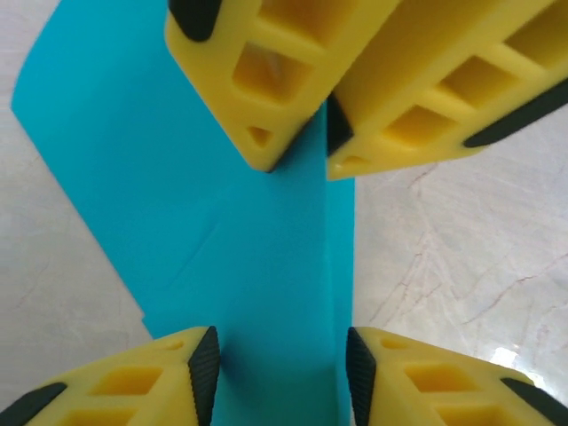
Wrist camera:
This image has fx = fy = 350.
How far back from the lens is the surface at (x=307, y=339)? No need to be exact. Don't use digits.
nine centimetres

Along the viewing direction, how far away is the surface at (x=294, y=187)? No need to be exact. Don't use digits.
eight centimetres

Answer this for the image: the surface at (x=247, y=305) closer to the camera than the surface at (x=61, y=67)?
yes

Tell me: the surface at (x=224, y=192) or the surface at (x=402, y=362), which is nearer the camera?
the surface at (x=402, y=362)

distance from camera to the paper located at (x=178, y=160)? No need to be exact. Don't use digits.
twelve centimetres

